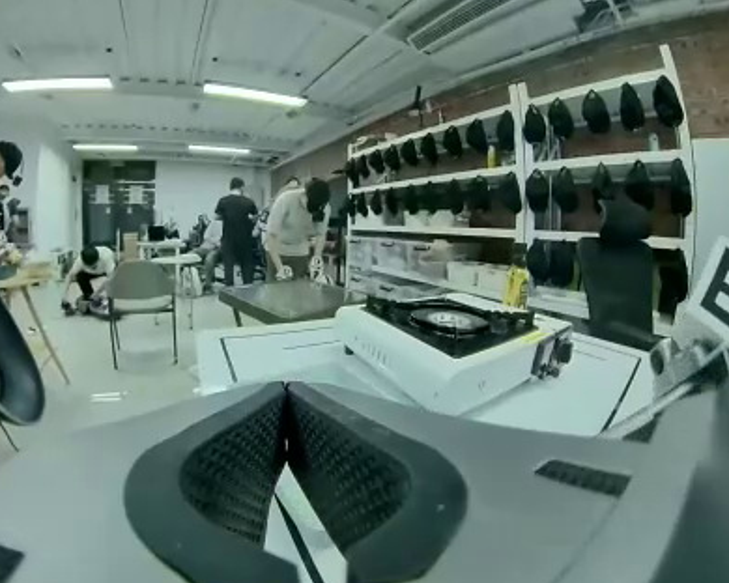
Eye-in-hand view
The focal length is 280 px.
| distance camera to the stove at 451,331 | 0.42 metres |
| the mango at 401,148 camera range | not visible |
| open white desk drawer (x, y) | open white desk drawer not visible |
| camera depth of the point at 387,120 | 3.54 metres |
